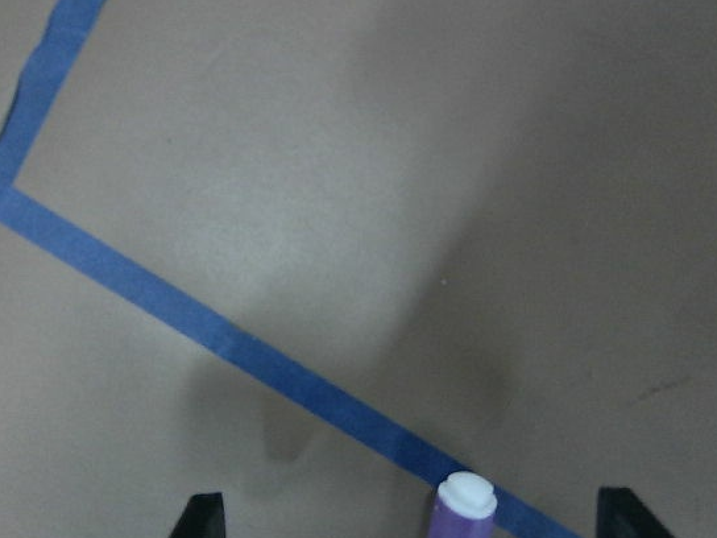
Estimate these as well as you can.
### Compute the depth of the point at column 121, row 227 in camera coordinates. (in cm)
15.6 cm

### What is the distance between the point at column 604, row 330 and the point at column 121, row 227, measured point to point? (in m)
0.126 m

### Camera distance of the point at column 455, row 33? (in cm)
14.4 cm

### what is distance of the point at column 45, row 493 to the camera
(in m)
0.171 m

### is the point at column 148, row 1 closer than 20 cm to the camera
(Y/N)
Y

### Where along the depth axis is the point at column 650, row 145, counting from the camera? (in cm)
14.7 cm

